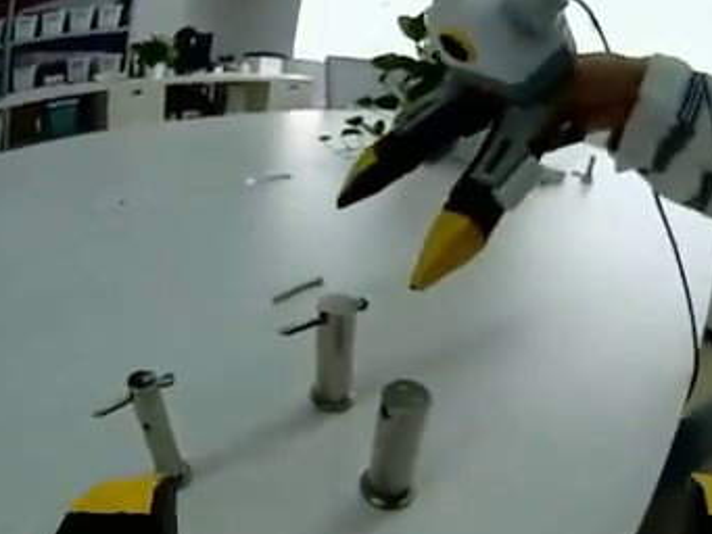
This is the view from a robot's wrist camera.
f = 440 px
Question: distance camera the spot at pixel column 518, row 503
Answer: 0.19 m

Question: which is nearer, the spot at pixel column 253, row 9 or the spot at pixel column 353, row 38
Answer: the spot at pixel column 353, row 38

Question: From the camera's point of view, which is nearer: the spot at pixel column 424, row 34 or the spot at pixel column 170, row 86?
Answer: the spot at pixel column 424, row 34

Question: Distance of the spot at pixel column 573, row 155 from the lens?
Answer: 1.30 m

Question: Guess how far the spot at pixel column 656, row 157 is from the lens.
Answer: 0.24 m

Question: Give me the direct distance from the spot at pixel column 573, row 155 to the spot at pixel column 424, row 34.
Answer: 0.74 m

